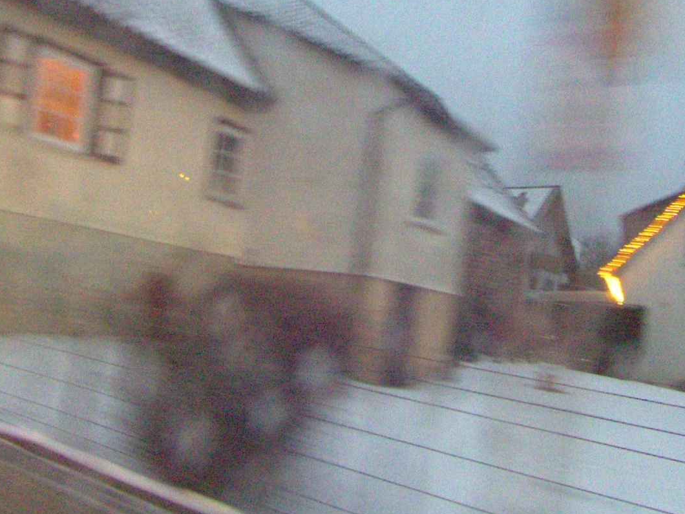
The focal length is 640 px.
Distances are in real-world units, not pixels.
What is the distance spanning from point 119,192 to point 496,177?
54.3ft

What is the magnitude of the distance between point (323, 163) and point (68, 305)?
453 cm

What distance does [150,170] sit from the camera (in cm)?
1040

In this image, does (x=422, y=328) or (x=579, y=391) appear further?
(x=422, y=328)

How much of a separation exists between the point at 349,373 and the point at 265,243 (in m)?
8.08

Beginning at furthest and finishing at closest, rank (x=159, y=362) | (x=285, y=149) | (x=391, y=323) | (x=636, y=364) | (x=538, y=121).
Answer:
(x=636, y=364) → (x=285, y=149) → (x=391, y=323) → (x=159, y=362) → (x=538, y=121)

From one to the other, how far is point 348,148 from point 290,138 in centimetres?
136

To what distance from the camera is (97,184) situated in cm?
966

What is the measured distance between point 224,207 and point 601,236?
966 cm

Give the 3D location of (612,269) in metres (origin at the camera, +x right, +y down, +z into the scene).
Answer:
(9.32, 0.42, 21.65)

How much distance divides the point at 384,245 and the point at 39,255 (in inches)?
198

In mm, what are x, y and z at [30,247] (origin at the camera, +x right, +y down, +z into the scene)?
(-4246, -117, 8929)

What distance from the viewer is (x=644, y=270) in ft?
70.5

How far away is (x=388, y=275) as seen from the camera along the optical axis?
34.2ft

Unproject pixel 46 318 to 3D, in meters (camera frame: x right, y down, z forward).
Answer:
(-4.14, 0.84, 9.13)

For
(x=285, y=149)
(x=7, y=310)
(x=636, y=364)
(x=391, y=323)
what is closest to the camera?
(x=7, y=310)

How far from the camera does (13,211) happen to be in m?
8.71

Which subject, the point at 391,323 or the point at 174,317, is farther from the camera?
the point at 391,323

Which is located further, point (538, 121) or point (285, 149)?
point (285, 149)

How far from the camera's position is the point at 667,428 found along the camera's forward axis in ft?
28.3

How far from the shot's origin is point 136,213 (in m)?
10.2

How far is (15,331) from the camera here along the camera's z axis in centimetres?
879

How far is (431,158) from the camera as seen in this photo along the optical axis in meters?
11.6
